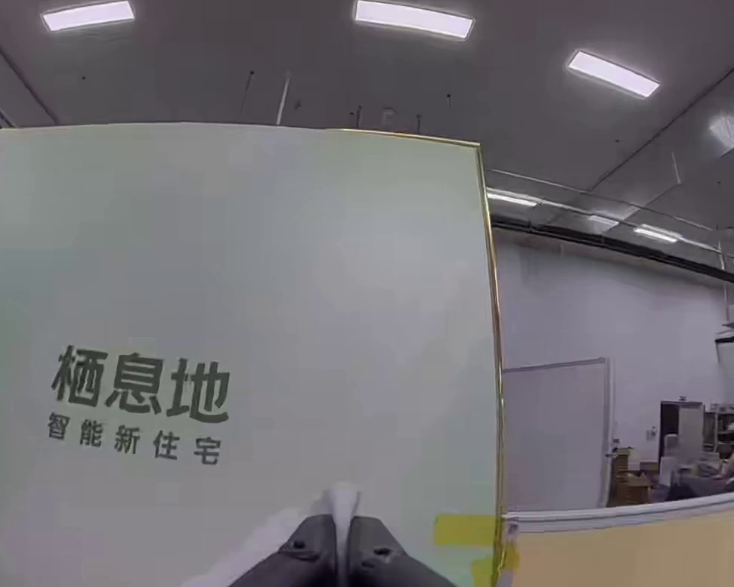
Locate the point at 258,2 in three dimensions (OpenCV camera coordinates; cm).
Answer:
(-106.6, -302.3, 372.6)

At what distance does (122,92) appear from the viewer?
4786mm

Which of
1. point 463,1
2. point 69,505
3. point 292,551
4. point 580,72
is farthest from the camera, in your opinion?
point 580,72

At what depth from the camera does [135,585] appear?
474 millimetres

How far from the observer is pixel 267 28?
4.06m

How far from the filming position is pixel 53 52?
3913 millimetres

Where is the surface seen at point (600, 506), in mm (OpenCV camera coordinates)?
(890, 777, 1332)

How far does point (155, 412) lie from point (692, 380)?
8.70 m

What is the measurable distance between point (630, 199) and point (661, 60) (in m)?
2.38

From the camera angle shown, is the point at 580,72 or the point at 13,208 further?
the point at 580,72

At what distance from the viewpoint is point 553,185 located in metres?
6.14

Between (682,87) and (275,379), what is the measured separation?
5.87m

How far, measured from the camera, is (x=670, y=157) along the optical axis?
4.87 m

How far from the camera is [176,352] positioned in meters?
0.62

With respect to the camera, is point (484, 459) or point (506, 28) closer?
point (484, 459)

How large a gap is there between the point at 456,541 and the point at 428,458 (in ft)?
0.45

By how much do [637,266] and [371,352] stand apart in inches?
294.34

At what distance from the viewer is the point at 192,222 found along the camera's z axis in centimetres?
71.4

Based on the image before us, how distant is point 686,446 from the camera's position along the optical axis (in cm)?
588.9

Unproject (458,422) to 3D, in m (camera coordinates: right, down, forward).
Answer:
(0.145, 0.201, 0.645)

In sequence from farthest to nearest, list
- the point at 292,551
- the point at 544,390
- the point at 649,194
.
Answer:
the point at 649,194, the point at 544,390, the point at 292,551

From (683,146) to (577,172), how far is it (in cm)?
173.5
